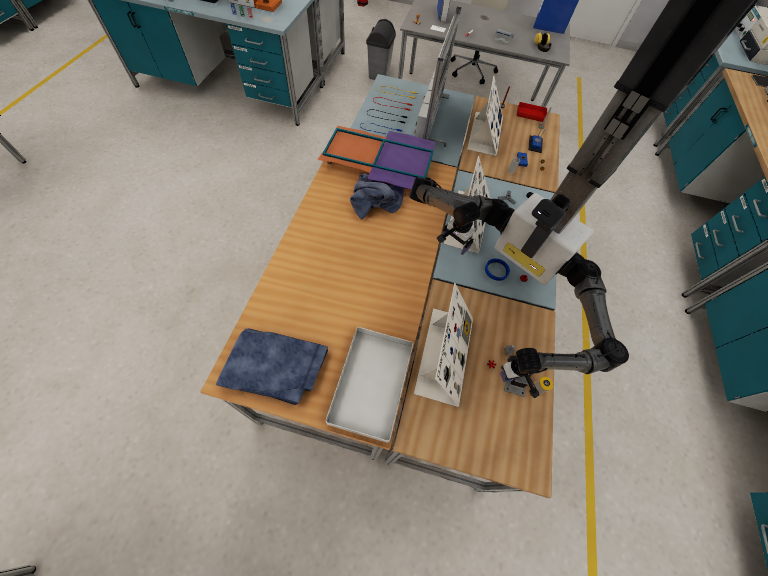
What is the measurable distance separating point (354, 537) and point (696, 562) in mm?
1868

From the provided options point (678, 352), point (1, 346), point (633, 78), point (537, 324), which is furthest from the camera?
point (678, 352)

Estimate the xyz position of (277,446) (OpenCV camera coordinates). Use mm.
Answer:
(-624, 928, 2088)

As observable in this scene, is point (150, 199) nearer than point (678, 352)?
No

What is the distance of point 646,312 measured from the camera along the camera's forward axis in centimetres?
272.6

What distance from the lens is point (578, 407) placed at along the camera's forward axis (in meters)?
2.324

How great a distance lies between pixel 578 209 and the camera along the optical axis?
1.355 meters

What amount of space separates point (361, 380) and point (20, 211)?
3204 millimetres

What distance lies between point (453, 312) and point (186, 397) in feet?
5.789

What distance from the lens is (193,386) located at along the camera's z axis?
2225 millimetres

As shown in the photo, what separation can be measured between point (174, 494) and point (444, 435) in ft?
5.129

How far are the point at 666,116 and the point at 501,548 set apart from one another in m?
4.304

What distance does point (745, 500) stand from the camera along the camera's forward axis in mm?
2114

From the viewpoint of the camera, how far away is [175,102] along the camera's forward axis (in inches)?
141.65

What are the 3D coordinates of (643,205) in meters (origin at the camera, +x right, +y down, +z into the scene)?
(2.411, -0.767, 3.313)

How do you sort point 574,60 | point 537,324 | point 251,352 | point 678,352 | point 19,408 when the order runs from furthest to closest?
1. point 574,60
2. point 678,352
3. point 19,408
4. point 537,324
5. point 251,352

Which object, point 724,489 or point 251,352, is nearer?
point 251,352

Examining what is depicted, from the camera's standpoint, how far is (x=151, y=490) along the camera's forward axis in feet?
6.356

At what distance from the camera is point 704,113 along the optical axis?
313.2 cm

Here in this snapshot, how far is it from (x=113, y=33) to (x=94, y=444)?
3506mm

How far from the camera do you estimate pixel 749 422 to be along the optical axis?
2.352m

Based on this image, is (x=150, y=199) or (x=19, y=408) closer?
(x=19, y=408)

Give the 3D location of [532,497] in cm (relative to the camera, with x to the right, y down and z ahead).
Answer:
(85.2, 120.2, 204.6)
